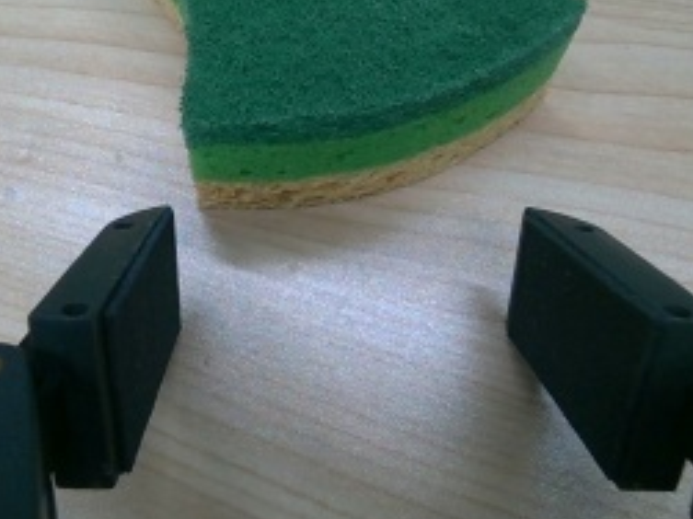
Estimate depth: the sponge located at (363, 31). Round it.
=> I'd estimate 10 cm.
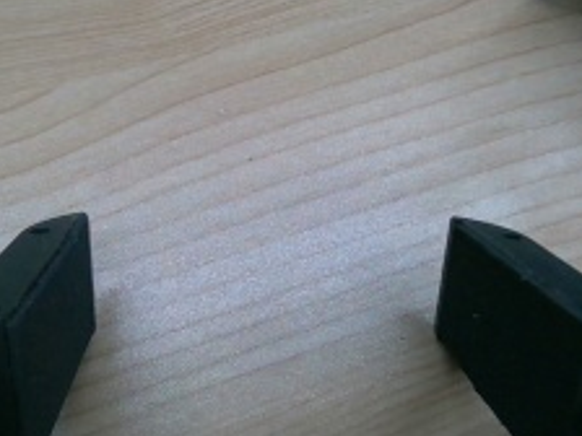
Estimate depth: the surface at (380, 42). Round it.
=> I'd estimate 15 cm.
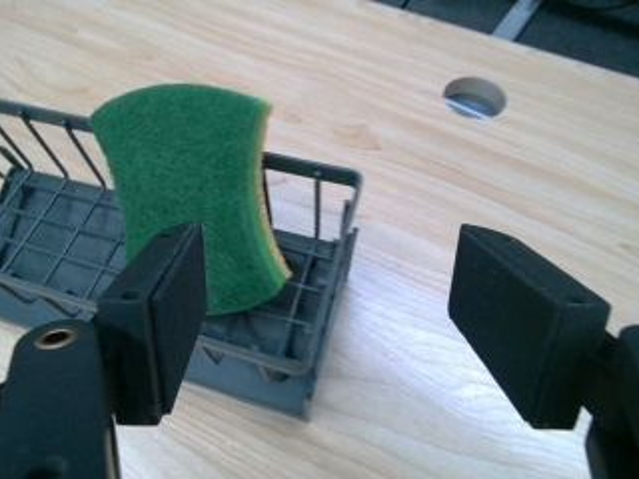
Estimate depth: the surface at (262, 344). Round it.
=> I'd estimate 22 cm.
